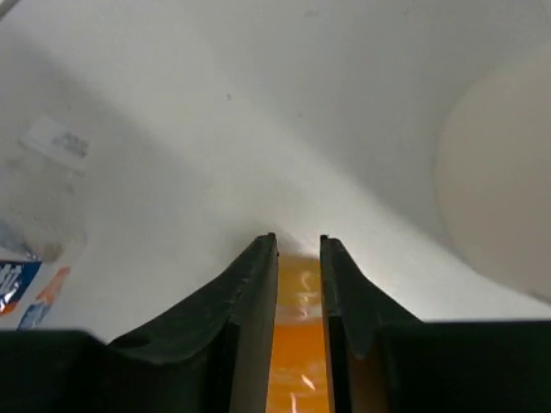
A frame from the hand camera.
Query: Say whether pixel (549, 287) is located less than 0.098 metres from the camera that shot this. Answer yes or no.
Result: no
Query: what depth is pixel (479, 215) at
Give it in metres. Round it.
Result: The depth is 0.26 metres.
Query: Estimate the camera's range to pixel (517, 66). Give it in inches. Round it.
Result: About 10 inches.
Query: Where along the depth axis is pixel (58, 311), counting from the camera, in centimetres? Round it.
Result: About 28 centimetres from the camera.
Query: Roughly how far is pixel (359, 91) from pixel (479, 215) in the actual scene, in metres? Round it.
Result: Roughly 0.11 metres in a straight line.
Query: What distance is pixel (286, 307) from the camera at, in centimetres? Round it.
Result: 26 centimetres or so.
